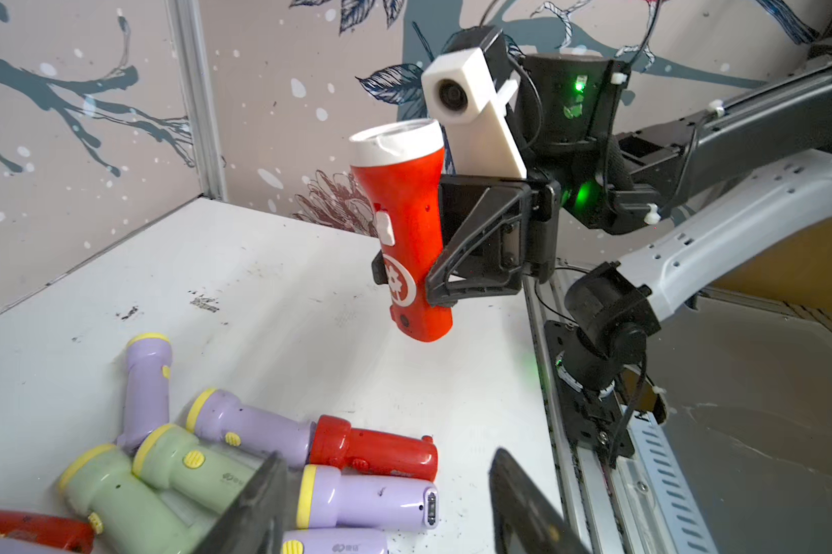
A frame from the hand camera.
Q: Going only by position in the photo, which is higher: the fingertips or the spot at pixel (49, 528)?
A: The fingertips.
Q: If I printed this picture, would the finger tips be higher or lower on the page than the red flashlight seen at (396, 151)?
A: Lower.
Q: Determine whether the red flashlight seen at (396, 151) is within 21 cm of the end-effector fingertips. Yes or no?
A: Yes.
